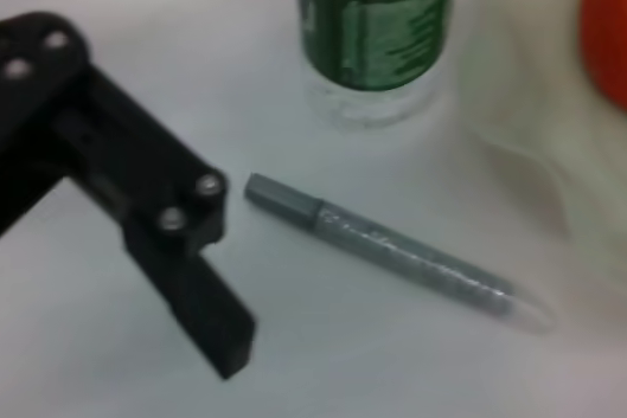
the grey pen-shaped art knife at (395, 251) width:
1.5 centimetres
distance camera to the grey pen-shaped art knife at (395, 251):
27.6 centimetres
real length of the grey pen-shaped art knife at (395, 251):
12.8 centimetres
